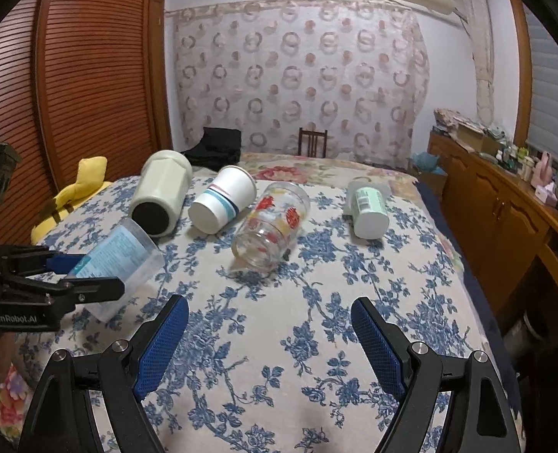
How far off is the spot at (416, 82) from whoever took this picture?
148.4 cm

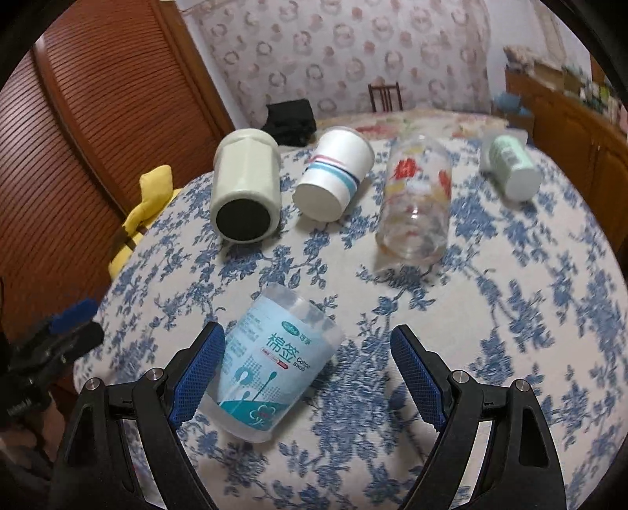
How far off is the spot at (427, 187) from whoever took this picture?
14.5 cm

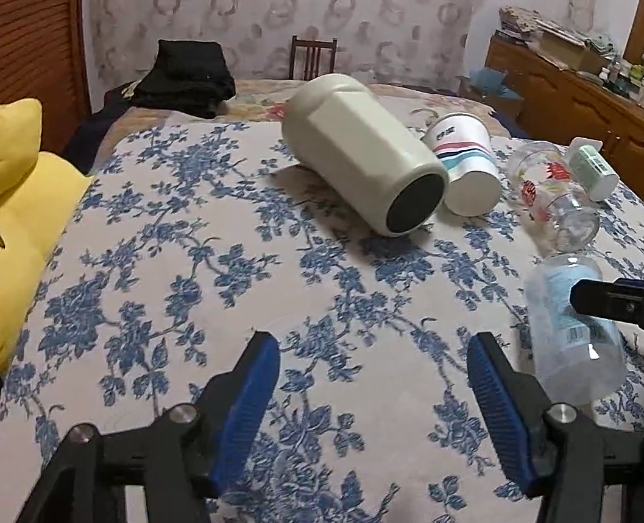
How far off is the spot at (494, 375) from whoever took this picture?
8.9 cm

